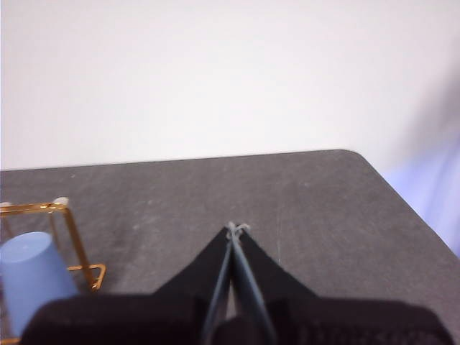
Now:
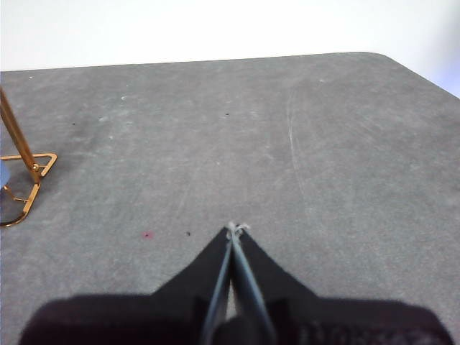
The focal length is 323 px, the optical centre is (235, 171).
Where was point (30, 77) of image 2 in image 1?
[72, 176]
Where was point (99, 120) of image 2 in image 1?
[133, 228]
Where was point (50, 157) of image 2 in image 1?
[100, 269]
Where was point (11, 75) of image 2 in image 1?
[55, 173]
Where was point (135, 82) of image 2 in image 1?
[158, 183]
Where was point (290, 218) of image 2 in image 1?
hidden
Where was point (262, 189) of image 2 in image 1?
hidden
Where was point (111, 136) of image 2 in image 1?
[143, 246]
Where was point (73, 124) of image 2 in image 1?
[113, 233]
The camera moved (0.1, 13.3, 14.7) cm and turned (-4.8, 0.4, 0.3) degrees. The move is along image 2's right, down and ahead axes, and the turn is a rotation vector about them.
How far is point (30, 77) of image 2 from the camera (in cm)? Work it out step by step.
Same point in image 1: (72, 176)
Lens distortion: small
Corrected for the turn = (72, 176) rotated by (4.8, -0.4, -0.3) degrees = (69, 150)
Disparity in y = 150 - 77 = 73 px
Pixels from centre = 150 - 171 = -21 px
Depth = (focal length * move down - pixels from centre * move ahead) / disparity = (323 * 13.3 - (-21) * 14.7) / 73 = (4295.9 - (-308.7)) / 73 = 4604.6 / 73 = 63.1 cm
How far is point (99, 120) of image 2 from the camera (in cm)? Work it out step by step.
Same point in image 1: (133, 228)
Lens distortion: small
Corrected for the turn = (133, 228) rotated by (4.8, -0.4, -0.3) degrees = (132, 201)
Disparity in y = 201 - 120 = 81 px
Pixels from centre = 201 - 171 = 30 px
Depth = (focal length * move down - pixels from centre * move ahead) / disparity = (323 * 13.3 - 30 * 14.7) / 81 = (4295.9 - 441) / 81 = 3854.9 / 81 = 47.6 cm
